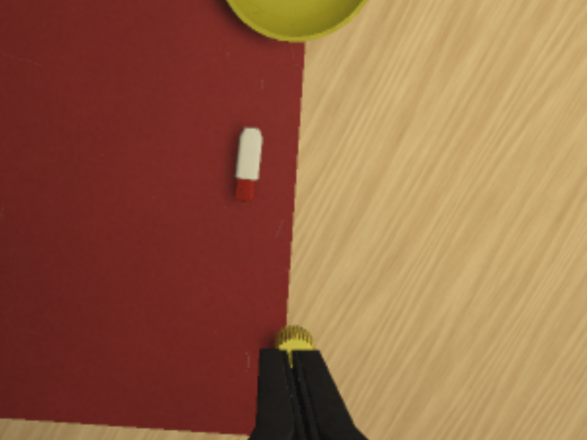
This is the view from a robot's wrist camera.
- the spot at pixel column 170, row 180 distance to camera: 16.5 inches
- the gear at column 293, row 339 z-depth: 17.0 inches
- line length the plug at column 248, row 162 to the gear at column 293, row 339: 4.9 inches
